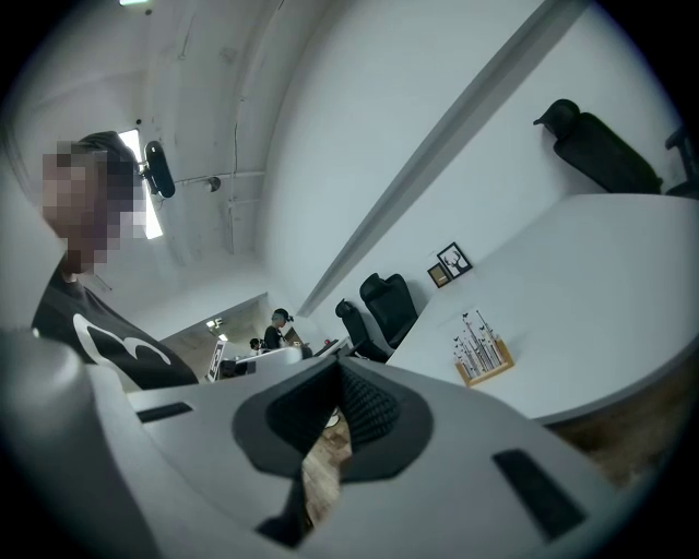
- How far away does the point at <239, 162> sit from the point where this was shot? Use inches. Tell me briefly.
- The camera sees the point at <239, 162> at a depth of 54.6in.
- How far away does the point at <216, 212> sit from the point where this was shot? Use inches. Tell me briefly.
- The camera sees the point at <216, 212> at a depth of 73.8in.
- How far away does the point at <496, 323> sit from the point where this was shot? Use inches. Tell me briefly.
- The camera sees the point at <496, 323> at a depth of 14.0in.
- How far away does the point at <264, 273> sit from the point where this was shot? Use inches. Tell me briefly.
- The camera sees the point at <264, 273> at a depth of 109.4in.
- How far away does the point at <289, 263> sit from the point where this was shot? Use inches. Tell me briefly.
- The camera sees the point at <289, 263> at a depth of 81.4in.
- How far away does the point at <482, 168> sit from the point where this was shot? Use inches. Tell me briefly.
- The camera sees the point at <482, 168> at a depth of 24.8in.
